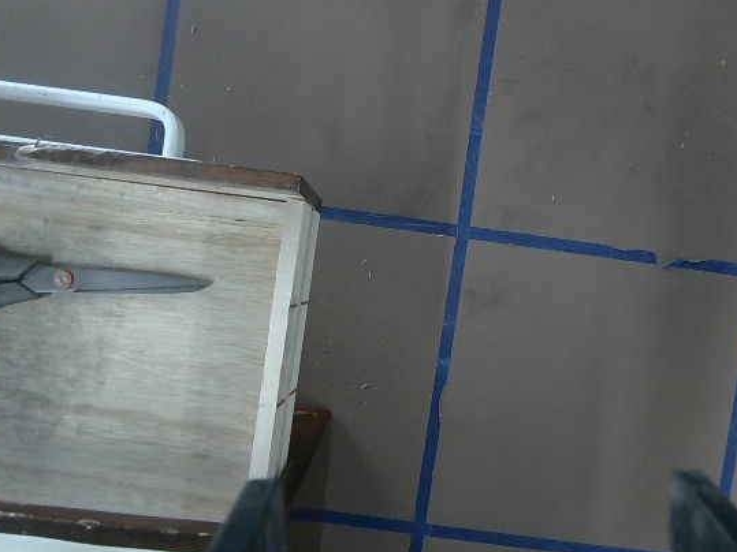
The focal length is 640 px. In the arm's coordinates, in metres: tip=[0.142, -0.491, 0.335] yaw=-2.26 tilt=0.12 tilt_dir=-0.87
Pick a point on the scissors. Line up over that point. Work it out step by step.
Scissors: at (15, 279)
Going straight down, the gripper lands at: (434, 343)
Error right in the picture: about -0.245 m
Error up in the picture: about 0.056 m
Picture right, in the arm's axes = (cos(yaw), sin(yaw)) = (cos(-2.26), sin(-2.26)) = (-0.636, -0.772)
Picture up, in the arm's axes = (-sin(yaw), cos(yaw)) = (0.772, -0.636)
Move = error right * picture right + error up * picture up = -0.245 * (-0.636, -0.772) + 0.056 * (0.772, -0.636) = (0.199, 0.154) m
New position = tip + move = (0.142, -0.491) + (0.199, 0.154) = (0.341, -0.337) m
Distance to move = sqrt(0.199^2 + 0.154^2) = 0.252 m
Already lined up (within 0.02 m)? 0.252 >= 0.02, so no
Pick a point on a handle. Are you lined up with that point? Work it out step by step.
Handle: at (15, 92)
Going straight down, the gripper lands at: (434, 343)
Error right in the picture: about -0.231 m
Error up in the picture: about 0.159 m
Picture right, in the arm's axes = (cos(yaw), sin(yaw)) = (cos(-2.26), sin(-2.26)) = (-0.636, -0.772)
Picture up, in the arm's axes = (-sin(yaw), cos(yaw)) = (0.772, -0.636)
Move = error right * picture right + error up * picture up = -0.231 * (-0.636, -0.772) + 0.159 * (0.772, -0.636) = (0.270, 0.077) m
New position = tip + move = (0.142, -0.491) + (0.270, 0.077) = (0.412, -0.414) m
Distance to move = sqrt(0.270^2 + 0.077^2) = 0.281 m
Lined up (within 0.02 m)? 0.281 >= 0.02, so no
